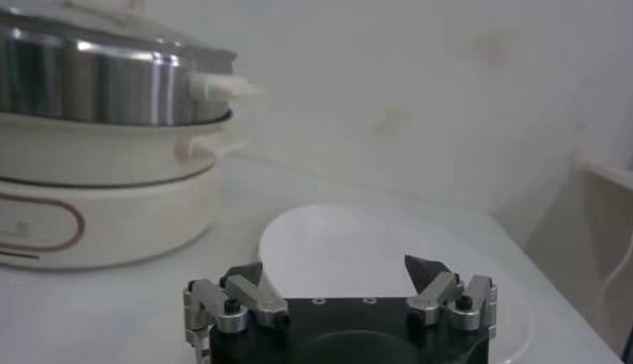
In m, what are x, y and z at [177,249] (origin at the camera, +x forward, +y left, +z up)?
(0.412, 0.161, -0.078)

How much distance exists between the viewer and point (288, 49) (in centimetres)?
70.6

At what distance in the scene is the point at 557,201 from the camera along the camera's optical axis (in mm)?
729

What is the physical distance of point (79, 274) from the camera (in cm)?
33.8

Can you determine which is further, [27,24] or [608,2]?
[608,2]

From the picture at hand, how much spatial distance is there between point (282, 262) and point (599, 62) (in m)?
0.700

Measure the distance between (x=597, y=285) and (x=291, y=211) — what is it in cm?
73.3

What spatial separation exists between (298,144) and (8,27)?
532 millimetres

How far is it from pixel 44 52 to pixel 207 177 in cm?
19.3

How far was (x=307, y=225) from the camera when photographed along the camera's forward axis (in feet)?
1.621

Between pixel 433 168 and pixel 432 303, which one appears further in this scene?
pixel 433 168

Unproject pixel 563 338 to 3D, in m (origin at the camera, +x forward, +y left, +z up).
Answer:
(0.387, -0.275, -0.175)

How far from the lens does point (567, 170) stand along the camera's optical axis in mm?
711

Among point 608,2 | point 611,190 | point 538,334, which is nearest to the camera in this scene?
point 538,334

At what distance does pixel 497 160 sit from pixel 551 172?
112 millimetres

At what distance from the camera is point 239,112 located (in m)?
0.748

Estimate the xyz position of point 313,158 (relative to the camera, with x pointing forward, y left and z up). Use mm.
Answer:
(757, 7, 50)

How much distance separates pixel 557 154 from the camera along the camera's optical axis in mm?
704

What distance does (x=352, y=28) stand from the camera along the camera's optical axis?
682mm

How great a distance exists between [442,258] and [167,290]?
354mm

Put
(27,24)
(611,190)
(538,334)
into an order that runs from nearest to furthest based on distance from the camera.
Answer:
1. (27,24)
2. (538,334)
3. (611,190)

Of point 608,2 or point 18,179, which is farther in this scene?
point 608,2

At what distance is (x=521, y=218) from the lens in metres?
0.746
